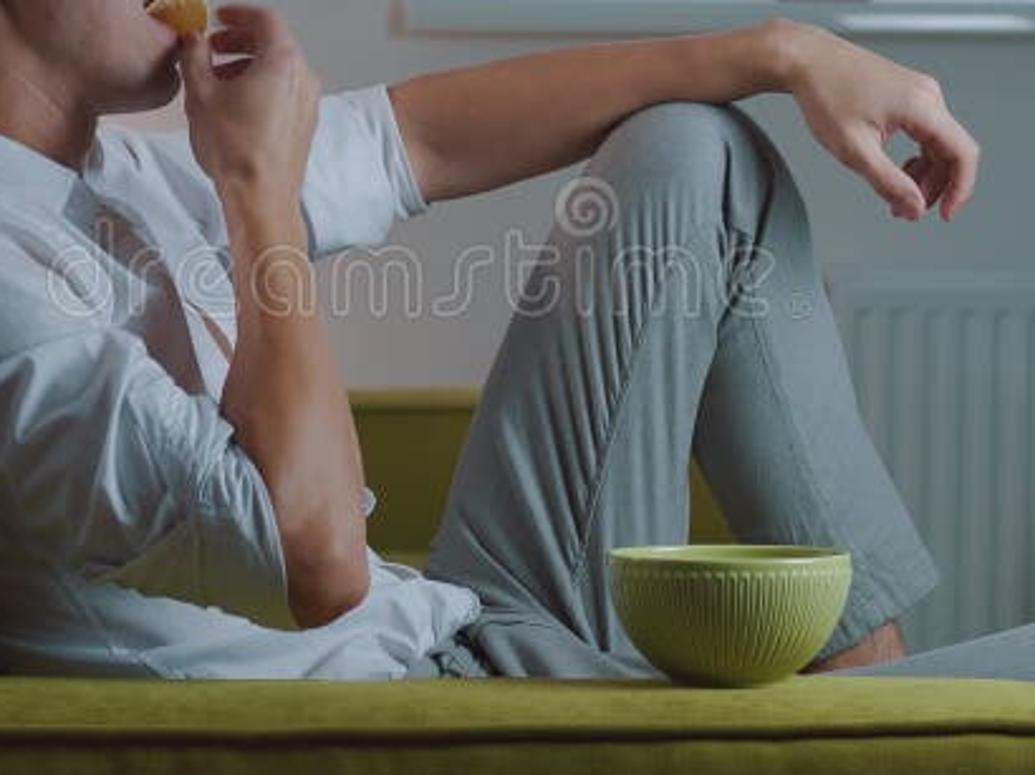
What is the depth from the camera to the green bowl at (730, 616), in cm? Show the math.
Edges: (609, 588), (851, 588)
Actual size across the line of sight ≈ 14.5 cm
Size in pixels = 851 - 609 = 242 px
Focal length ≈ 4230 px
Depth = focal length * actual size / size in pixels = 4230 * 14.5 / 242 = 253.5 cm
